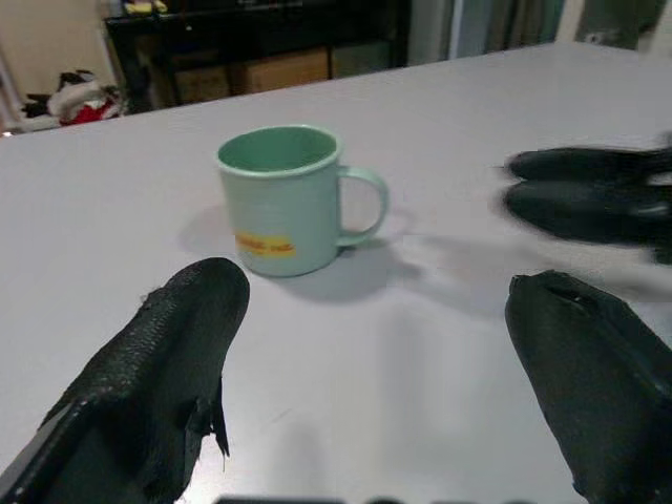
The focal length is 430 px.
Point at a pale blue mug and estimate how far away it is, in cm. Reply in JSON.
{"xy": [299, 217], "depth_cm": 25.9}
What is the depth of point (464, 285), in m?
0.276
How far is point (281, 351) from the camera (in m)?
0.239
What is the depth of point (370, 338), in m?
0.244
